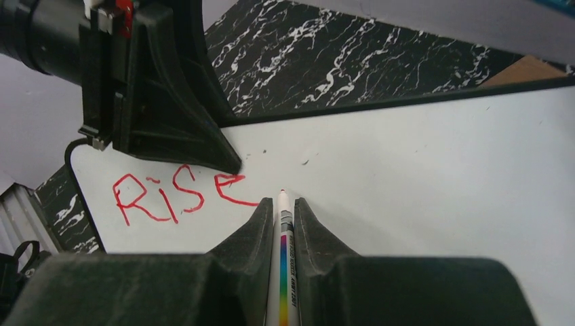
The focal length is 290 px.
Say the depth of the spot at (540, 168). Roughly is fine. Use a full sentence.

The distance from the camera to the spot at (540, 168) is 7in.

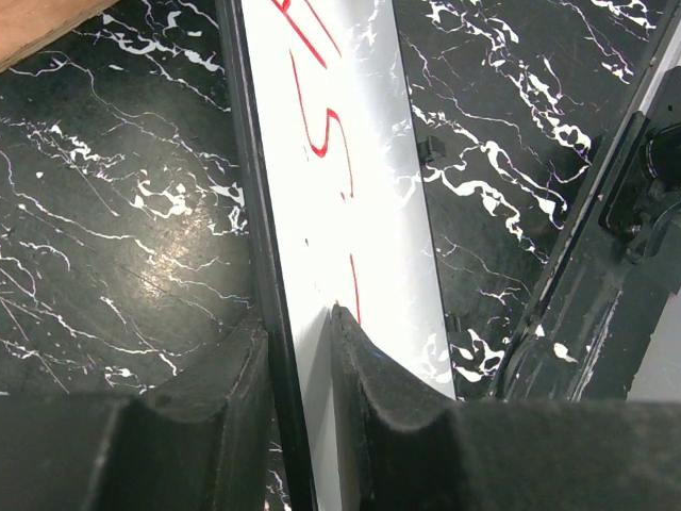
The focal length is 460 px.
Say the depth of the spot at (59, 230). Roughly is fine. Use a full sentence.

The distance from the camera to the spot at (59, 230) is 13in.

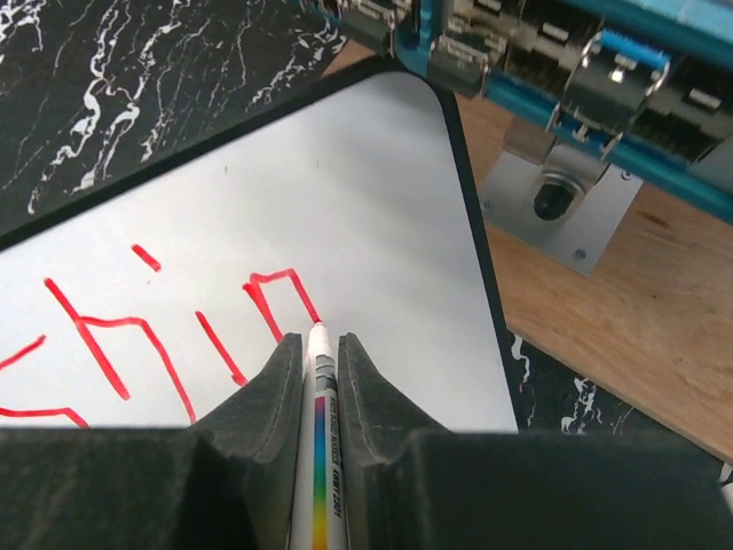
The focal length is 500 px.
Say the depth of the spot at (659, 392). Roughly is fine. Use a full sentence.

The distance from the camera to the spot at (659, 392) is 14in.

